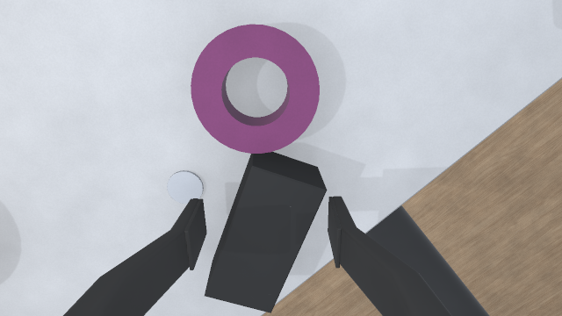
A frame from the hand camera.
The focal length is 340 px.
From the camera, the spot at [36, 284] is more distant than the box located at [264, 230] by 4.3 centimeters.
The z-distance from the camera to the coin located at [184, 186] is 19.4 centimeters.
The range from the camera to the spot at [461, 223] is 104.6 centimeters.
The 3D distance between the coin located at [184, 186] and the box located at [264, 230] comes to 5.5 centimeters.
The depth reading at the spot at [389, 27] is 17.1 centimeters.
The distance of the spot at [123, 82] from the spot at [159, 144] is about 3.6 centimeters.
